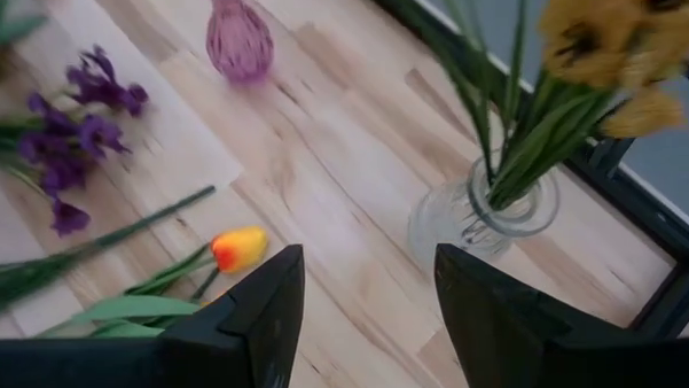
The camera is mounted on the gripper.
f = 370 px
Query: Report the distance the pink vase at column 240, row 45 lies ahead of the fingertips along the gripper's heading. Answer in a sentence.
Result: Projected onto the approach axis, the distance from the fingertips to the pink vase at column 240, row 45 comes to 25.0 centimetres.
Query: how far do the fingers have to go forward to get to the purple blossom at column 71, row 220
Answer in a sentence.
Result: Along where the gripper points, the separation between its tips and the purple blossom at column 71, row 220 is 19.7 centimetres.
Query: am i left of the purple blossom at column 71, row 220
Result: no
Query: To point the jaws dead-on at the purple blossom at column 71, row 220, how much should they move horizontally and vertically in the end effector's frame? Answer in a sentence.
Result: The alignment correction needed for the purple blossom at column 71, row 220 in the gripper's own frame is 24.0 centimetres to the left and 7.6 centimetres down.
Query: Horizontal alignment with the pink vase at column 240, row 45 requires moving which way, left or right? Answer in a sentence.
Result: To reach the pink vase at column 240, row 45, the hand has to go left.
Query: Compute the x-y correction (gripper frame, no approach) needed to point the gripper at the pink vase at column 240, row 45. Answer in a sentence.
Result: In gripper coordinates, pointing the fingers straight at the pink vase at column 240, row 45 calls for a shift of 9.3 centimetres to the left and 6.6 centimetres up.
